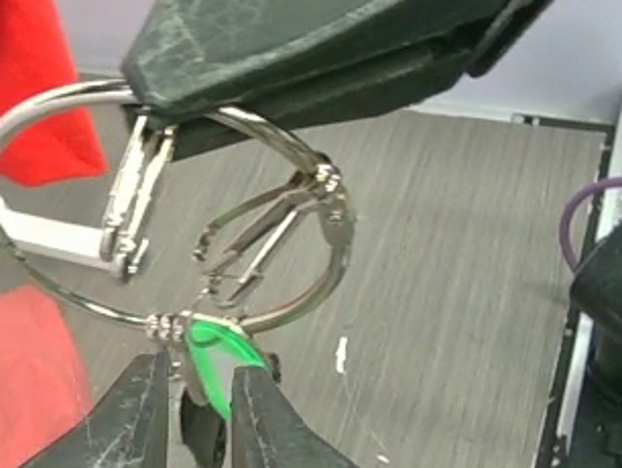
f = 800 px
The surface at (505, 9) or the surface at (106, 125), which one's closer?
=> The surface at (505, 9)
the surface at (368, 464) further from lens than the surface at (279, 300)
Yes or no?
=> No
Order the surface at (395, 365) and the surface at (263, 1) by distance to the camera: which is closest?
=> The surface at (263, 1)
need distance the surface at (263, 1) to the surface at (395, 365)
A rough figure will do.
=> ~0.49 meters
